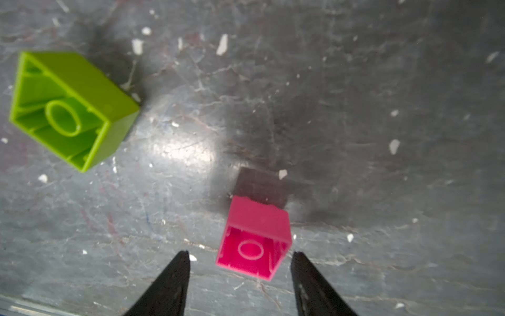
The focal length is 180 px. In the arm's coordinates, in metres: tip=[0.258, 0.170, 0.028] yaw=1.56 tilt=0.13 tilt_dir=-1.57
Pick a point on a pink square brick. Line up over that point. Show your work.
Pink square brick: at (255, 240)
Going straight down, the gripper lands at: (245, 259)
Error right in the picture ≈ 0.005 m
Error up in the picture ≈ 0.010 m
Picture right, in the arm's axes = (cos(yaw), sin(yaw)) = (cos(1.56), sin(1.56)) = (0.011, 1.000)
Picture up, in the arm's axes = (-sin(yaw), cos(yaw)) = (-1.000, 0.011)
Move = error right · picture right + error up · picture up = 0.005 · (0.011, 1.000) + 0.010 · (-1.000, 0.011) = (-0.010, 0.005) m
Target = tip + move = (0.258, 0.170) + (-0.010, 0.005) = (0.248, 0.175) m
Distance to move = √((-0.010)² + 0.005²) = 0.011 m
Lined up before the move (within 0.02 m)? 0.011 < 0.02, so yes
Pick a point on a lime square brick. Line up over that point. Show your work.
Lime square brick: at (71, 109)
Going straight down, the gripper lands at: (245, 259)
Error right in the picture ≈ -0.067 m
Error up in the picture ≈ 0.073 m
Picture right, in the arm's axes = (cos(yaw), sin(yaw)) = (cos(1.56), sin(1.56)) = (0.011, 1.000)
Picture up, in the arm's axes = (-sin(yaw), cos(yaw)) = (-1.000, 0.011)
Move = error right · picture right + error up · picture up = -0.067 · (0.011, 1.000) + 0.073 · (-1.000, 0.011) = (-0.074, -0.066) m
Target = tip + move = (0.258, 0.170) + (-0.074, -0.066) = (0.184, 0.104) m
Distance to move = √((-0.074)² + (-0.066)²) = 0.099 m
Lined up before the move (within 0.02 m)? 0.099 ≥ 0.02, so no
